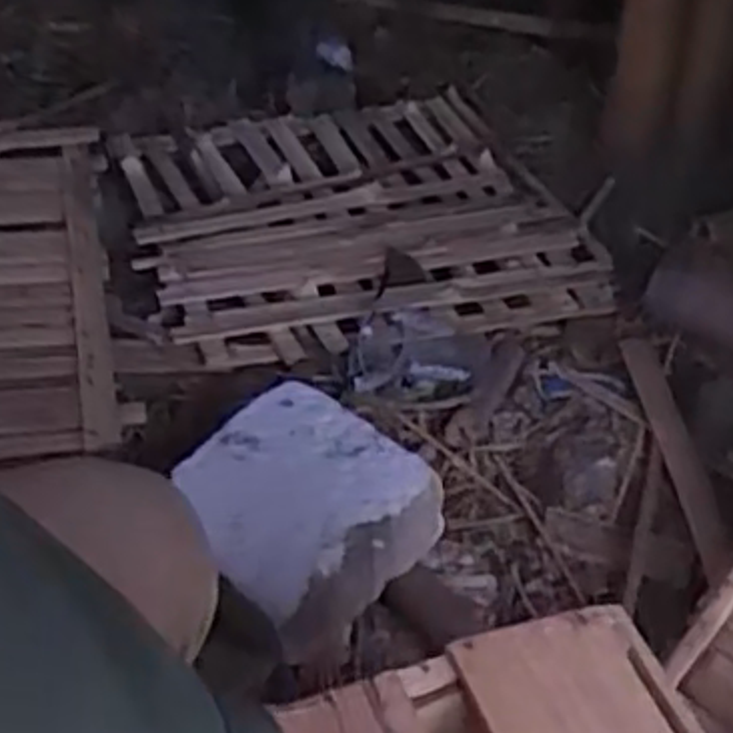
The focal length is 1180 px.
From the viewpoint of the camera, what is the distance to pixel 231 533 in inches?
35.42

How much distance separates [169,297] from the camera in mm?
1197

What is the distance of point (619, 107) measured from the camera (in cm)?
154.6

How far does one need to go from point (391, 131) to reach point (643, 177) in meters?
0.34

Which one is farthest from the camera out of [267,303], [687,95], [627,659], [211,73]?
[687,95]

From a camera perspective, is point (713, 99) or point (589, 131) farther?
point (713, 99)

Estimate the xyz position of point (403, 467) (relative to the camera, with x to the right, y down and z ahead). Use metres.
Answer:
(0.030, 0.082, 0.962)

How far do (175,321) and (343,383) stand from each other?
186 millimetres

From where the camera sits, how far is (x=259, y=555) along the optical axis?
35.56 inches

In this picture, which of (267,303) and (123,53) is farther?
(123,53)

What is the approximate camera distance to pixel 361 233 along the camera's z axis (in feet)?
4.25

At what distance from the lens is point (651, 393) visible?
45.94 inches

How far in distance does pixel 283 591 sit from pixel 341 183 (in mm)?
566

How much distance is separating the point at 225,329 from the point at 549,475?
34.5 centimetres

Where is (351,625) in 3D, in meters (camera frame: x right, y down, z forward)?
(-0.013, 0.216, 0.990)

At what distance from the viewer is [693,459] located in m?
1.13

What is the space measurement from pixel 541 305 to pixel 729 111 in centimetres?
63.7

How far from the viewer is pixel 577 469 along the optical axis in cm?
113.3

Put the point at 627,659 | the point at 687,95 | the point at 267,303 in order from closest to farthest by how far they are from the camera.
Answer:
the point at 627,659
the point at 267,303
the point at 687,95

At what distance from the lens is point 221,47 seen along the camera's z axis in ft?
4.67

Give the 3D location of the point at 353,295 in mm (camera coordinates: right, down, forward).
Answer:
(-13, -73, 1208)

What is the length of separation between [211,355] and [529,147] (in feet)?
1.93
